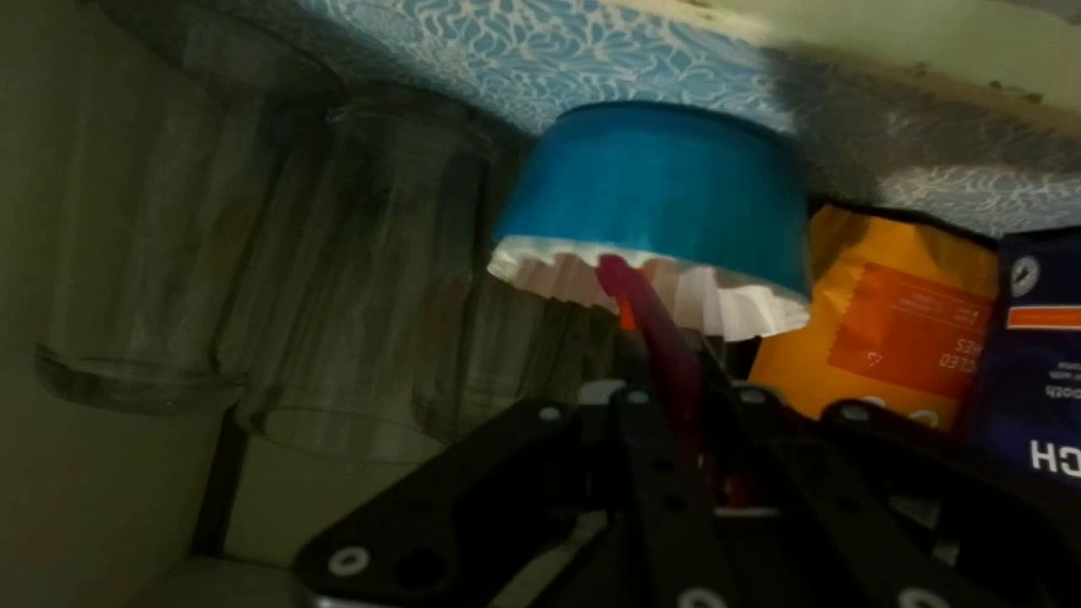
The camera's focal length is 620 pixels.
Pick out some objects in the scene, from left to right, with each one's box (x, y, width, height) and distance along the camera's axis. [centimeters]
- clear drinking glass: [36, 0, 304, 415], 22.5 cm
- clear drinking glass: [238, 84, 254, 380], 25.2 cm
- orange snack packet: [750, 206, 247, 225], 24.7 cm
- dark blue packet: [963, 228, 118, 260], 22.1 cm

